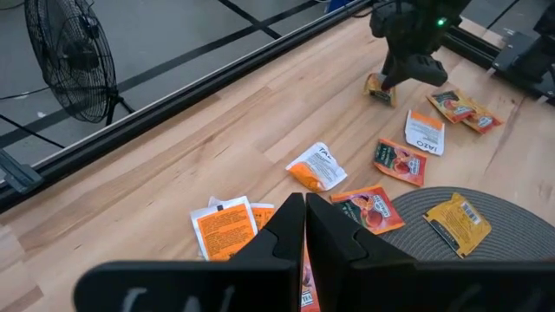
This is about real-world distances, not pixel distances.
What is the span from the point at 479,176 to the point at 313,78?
307 mm

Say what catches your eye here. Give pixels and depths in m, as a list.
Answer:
- orange sachets [227,227]: 0.311 m

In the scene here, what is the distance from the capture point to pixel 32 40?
1168 mm

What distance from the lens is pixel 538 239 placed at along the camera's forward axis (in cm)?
37.2

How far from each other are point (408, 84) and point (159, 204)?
0.473 meters

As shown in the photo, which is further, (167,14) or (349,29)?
(167,14)

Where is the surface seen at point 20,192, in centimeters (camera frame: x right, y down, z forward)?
(-27.3, 3.6, 29.3)

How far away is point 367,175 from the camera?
0.394 m

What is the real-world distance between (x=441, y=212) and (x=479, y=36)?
1.770ft

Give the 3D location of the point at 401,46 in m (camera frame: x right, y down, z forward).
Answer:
(0.188, -0.174, 0.432)

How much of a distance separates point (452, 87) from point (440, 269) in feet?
2.020

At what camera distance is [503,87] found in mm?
569

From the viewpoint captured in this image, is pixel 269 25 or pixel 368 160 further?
pixel 269 25

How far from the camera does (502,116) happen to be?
51.5cm

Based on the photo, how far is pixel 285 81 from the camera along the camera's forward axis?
19.00 inches

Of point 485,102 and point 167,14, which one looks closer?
point 485,102

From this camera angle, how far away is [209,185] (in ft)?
1.152

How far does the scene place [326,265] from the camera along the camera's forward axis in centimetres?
7.5
